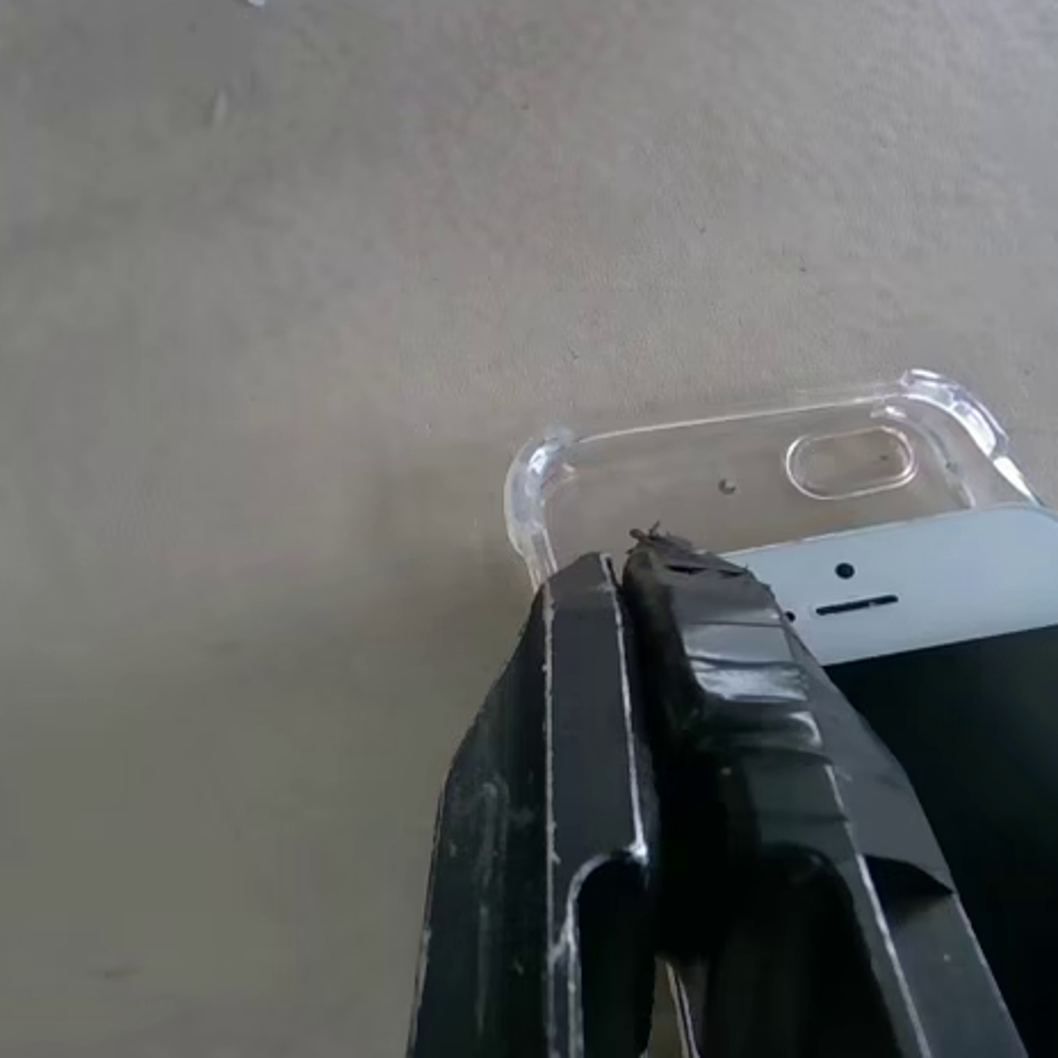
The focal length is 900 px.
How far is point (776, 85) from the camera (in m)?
0.143
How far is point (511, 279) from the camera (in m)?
0.130
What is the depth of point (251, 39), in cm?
15.8
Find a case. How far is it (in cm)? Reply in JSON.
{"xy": [910, 448], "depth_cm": 11.5}
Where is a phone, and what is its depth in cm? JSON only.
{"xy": [970, 630], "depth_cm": 9.5}
